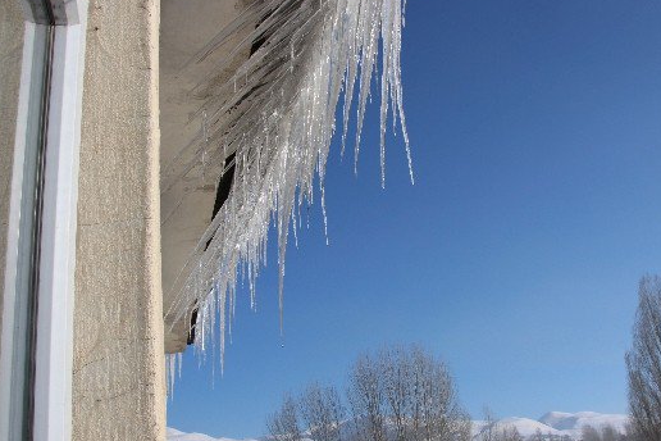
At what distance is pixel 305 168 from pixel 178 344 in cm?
159

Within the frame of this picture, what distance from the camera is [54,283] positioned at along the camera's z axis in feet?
1.57

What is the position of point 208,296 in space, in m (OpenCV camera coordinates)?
(-0.38, 0.24, 1.89)

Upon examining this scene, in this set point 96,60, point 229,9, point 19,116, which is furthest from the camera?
point 229,9

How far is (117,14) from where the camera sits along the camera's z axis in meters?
0.66

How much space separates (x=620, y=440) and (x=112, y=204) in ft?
290

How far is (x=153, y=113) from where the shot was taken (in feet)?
2.05

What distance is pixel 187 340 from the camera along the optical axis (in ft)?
8.52

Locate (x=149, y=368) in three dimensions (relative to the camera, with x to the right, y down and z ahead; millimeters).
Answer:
(-155, 127, 515)

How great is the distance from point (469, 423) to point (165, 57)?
71.1 ft

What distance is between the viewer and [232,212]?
145 centimetres

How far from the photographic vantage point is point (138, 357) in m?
0.52

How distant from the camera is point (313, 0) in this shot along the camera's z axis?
1.13m

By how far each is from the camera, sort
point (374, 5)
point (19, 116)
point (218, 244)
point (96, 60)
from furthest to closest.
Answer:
point (218, 244), point (374, 5), point (96, 60), point (19, 116)

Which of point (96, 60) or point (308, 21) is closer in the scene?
point (96, 60)

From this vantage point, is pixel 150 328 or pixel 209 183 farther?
pixel 209 183

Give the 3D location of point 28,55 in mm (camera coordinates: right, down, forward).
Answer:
(-262, -143, 543)

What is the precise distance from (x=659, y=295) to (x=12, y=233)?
21956mm

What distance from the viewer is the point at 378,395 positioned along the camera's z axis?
20318mm

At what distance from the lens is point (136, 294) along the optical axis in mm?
540

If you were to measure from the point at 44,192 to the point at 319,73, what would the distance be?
757 mm

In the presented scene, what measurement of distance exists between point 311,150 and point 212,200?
51 centimetres
